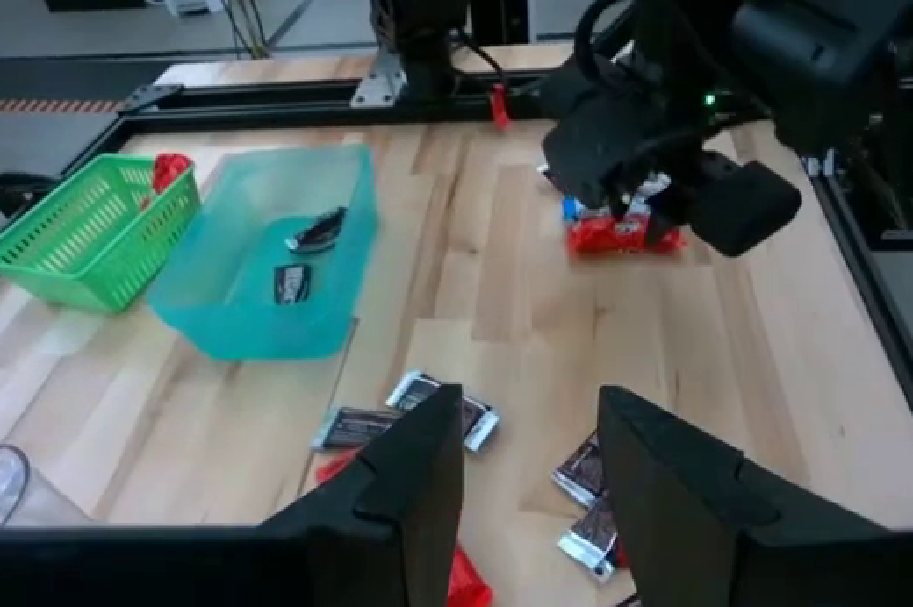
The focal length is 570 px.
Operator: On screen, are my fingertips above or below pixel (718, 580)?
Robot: above
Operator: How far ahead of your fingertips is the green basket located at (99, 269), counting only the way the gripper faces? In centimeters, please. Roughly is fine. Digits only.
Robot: 32
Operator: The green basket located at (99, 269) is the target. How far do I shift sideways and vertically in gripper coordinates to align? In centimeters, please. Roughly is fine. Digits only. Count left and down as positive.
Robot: (30, 6)
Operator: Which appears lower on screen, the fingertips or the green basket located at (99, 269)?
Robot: the fingertips
